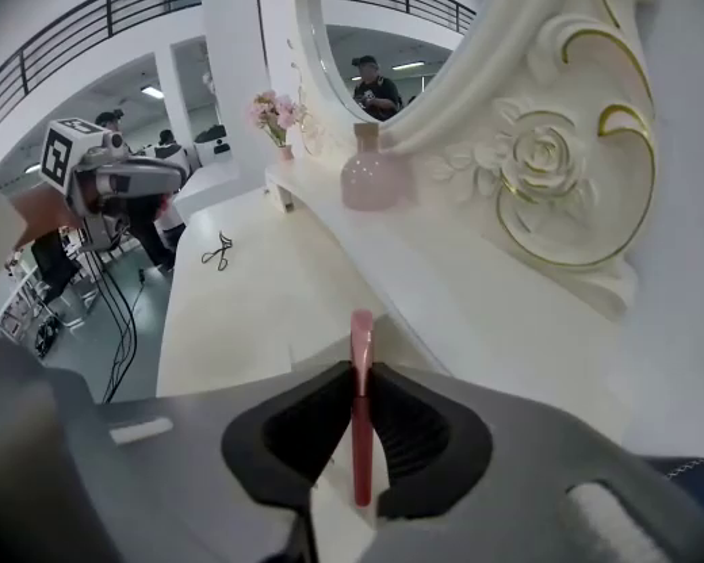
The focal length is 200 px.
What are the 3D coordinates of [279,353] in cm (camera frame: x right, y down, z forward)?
(-8.2, 8.3, 22.2)

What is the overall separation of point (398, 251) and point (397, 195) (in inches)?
4.30

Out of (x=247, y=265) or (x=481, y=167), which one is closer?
(x=481, y=167)

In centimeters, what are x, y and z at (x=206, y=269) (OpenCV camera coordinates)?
(-28.0, -1.8, 34.9)

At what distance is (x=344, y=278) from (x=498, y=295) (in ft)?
0.665

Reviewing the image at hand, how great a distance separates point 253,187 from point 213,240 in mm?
673

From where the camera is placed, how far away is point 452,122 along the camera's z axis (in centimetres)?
14.5

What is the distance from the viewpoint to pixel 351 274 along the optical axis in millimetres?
301

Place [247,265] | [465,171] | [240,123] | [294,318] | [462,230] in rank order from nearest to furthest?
1. [465,171]
2. [462,230]
3. [294,318]
4. [247,265]
5. [240,123]

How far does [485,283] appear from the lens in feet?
0.479

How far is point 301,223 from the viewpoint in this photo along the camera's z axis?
0.428 meters

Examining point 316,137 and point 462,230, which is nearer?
point 462,230

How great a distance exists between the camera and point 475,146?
14.7 cm

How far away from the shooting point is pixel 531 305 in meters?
0.125

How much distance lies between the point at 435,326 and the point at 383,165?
197 mm

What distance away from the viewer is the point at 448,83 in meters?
0.123

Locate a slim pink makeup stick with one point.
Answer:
(359, 445)

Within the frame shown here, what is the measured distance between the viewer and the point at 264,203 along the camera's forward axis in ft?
1.787
